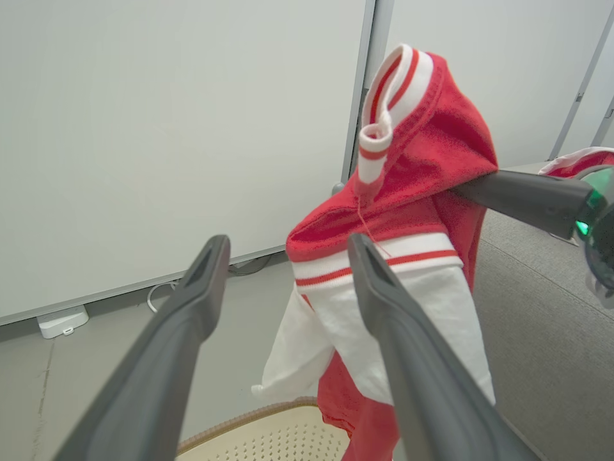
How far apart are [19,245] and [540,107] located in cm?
159.1

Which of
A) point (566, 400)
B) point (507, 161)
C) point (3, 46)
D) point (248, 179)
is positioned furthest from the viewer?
point (507, 161)

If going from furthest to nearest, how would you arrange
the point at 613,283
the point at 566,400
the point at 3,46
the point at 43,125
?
the point at 43,125
the point at 3,46
the point at 566,400
the point at 613,283

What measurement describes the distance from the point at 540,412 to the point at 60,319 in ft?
2.883

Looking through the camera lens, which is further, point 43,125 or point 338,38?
point 338,38

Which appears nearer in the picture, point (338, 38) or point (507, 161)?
point (338, 38)

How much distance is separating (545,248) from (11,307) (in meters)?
0.944

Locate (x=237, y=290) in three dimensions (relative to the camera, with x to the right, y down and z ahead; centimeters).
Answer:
(-18.2, 15.8, 82.3)

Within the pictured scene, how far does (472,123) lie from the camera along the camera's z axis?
0.456 feet

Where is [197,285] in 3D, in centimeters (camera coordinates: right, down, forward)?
(-2.8, 1.4, 8.1)

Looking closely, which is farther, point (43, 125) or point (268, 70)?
point (268, 70)

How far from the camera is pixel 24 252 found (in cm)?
55.7

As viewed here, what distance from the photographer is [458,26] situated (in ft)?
2.565

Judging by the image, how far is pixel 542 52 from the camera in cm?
98.2

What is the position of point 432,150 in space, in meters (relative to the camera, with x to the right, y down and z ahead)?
(0.057, -0.036, 0.141)

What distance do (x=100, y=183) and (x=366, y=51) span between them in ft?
2.093

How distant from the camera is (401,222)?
0.495ft

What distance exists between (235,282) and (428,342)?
0.825 metres

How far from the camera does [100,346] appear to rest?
64.5cm

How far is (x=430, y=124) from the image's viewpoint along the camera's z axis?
0.139 m

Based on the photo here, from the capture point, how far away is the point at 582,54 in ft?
3.576

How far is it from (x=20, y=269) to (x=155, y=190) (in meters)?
0.293

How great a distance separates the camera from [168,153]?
0.602 m
